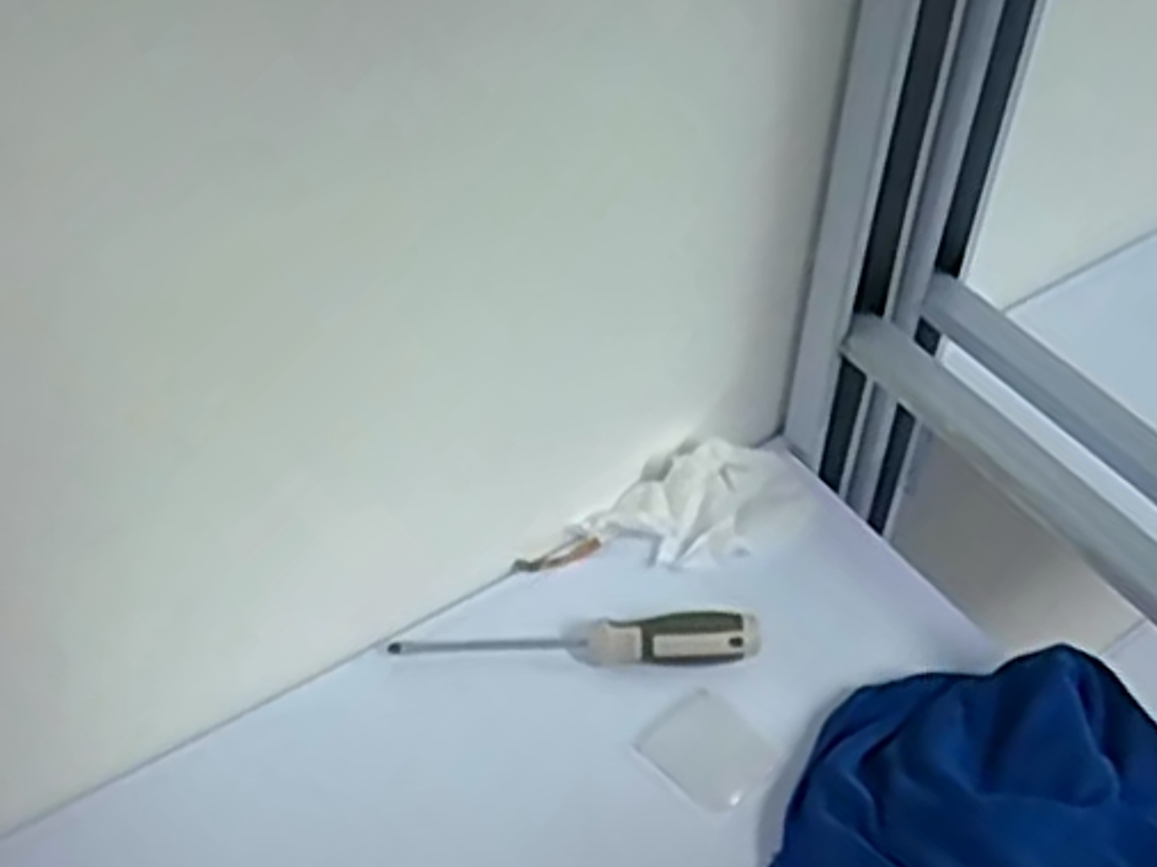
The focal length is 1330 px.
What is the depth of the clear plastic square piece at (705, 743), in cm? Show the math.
Opposite edges: (663, 710), (754, 791)
Physical size across the view: about 6.1 cm
Size in pixels = sqrt((754 - 663)^2 + (791 - 710)^2) = 122 px
Depth = focal length * physical size / size in pixels = 1330 * 6.1 / 122 = 66.5 cm
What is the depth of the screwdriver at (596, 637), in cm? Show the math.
Opposite edges: (386, 653), (760, 635)
Physical size across the view: about 19.2 cm
Size in pixels = sqrt((760 - 386)^2 + (653 - 635)^2) = 374 px
Depth = focal length * physical size / size in pixels = 1330 * 19.2 / 374 = 68.3 cm
